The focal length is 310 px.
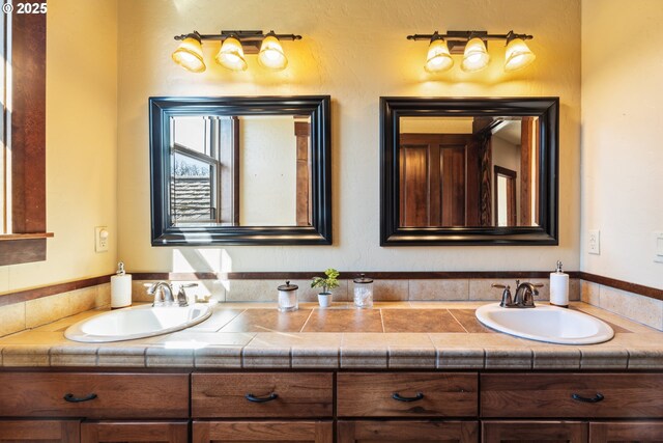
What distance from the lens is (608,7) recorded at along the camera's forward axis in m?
1.36

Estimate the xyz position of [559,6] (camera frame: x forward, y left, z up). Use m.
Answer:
(1.53, -1.13, 1.07)

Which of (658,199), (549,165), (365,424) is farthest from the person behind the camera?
(549,165)

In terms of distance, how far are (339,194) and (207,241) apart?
70cm

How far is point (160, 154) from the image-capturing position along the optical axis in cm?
154

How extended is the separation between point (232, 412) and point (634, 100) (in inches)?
74.8

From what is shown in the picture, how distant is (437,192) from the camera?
1.52 metres

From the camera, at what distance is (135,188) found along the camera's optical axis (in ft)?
5.10

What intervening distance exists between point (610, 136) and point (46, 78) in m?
2.36

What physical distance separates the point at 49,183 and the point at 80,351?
2.29ft

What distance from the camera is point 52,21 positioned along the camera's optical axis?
4.06 ft

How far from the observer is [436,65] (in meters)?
1.45

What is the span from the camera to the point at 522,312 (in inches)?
53.7

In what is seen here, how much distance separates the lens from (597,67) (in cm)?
142

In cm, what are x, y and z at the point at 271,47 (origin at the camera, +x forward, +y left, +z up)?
(142, 27, 80)

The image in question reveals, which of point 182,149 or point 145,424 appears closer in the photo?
point 145,424

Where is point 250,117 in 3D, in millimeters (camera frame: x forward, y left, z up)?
(1532, 405, 516)

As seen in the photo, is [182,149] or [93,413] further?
[182,149]

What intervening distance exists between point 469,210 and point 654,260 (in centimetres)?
68

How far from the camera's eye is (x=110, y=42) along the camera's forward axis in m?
1.51

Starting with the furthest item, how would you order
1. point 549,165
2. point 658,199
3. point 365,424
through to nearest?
point 549,165 > point 658,199 > point 365,424

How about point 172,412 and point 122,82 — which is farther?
point 122,82

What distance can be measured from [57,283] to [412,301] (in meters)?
1.55
